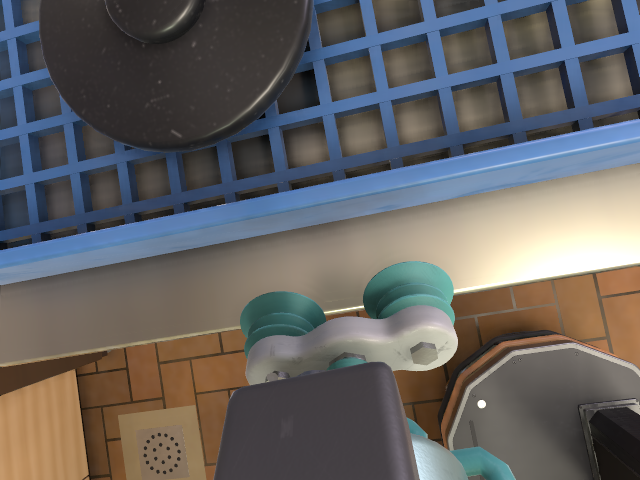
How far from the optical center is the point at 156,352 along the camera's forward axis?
1.45 meters

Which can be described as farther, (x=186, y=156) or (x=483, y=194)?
(x=186, y=156)

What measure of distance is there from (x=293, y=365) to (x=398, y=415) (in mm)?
71

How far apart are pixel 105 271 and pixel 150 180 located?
0.209 ft

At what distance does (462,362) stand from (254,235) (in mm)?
1142

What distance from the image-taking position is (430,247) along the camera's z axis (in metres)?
0.22

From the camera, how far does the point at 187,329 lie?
9.60 inches

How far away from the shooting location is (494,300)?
1.28 m

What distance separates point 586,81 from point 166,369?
59.29 inches

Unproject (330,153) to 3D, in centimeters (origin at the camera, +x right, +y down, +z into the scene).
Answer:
(0.5, -4.5, 21.2)

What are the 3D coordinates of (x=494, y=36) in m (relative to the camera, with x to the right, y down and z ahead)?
(0.087, -0.101, 0.202)

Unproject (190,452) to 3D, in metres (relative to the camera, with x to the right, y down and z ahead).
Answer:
(-0.450, 0.739, 1.414)

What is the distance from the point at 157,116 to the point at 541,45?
20.5cm

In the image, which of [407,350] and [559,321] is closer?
[407,350]

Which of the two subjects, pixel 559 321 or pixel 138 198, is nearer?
pixel 138 198

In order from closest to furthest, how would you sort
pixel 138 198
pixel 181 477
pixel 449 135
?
pixel 449 135 → pixel 138 198 → pixel 181 477

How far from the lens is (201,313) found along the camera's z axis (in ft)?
0.80

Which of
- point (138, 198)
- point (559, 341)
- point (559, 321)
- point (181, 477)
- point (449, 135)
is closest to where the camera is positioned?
point (449, 135)

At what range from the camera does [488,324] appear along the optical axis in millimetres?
1281

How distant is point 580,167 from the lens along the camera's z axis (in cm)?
17.5

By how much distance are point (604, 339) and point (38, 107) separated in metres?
1.47

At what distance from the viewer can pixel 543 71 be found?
0.718 ft

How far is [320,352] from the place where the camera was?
128 millimetres
